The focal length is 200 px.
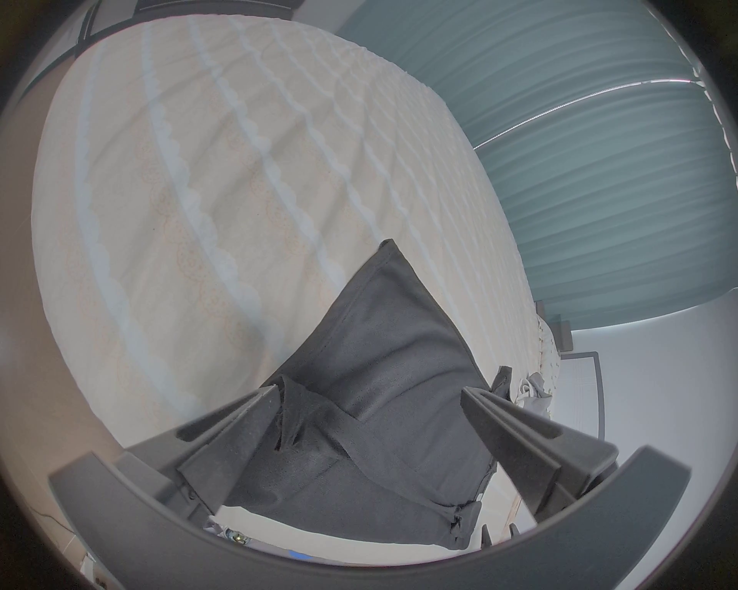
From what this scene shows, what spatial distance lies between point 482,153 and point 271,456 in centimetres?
165.7

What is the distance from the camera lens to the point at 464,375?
294 millimetres

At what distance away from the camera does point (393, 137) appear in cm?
29.7

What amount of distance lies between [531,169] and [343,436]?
5.346 ft

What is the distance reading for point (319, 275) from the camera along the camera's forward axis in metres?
0.168

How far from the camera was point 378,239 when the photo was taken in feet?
0.728

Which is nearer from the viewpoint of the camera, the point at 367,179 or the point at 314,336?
the point at 314,336

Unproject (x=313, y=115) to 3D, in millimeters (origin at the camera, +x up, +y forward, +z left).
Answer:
(218, 188, 66)

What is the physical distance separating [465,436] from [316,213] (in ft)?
1.321

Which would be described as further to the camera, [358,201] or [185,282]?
[358,201]

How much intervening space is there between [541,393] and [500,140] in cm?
143.1

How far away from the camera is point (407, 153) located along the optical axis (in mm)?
315

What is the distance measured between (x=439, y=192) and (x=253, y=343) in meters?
0.408

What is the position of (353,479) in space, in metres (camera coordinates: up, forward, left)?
(-0.173, 0.147, 0.013)

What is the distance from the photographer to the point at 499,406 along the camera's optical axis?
0.067m

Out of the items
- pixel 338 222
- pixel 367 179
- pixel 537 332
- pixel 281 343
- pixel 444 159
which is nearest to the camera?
pixel 281 343

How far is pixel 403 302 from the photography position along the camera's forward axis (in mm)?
218

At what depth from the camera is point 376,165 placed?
0.246 m

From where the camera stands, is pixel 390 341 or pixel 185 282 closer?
pixel 185 282

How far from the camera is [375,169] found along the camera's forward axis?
0.798ft

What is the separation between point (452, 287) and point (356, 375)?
23.2cm

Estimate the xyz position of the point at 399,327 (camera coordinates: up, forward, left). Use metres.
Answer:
(-0.034, 0.210, -0.034)

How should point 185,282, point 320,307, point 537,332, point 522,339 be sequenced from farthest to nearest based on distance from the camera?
point 537,332
point 522,339
point 320,307
point 185,282
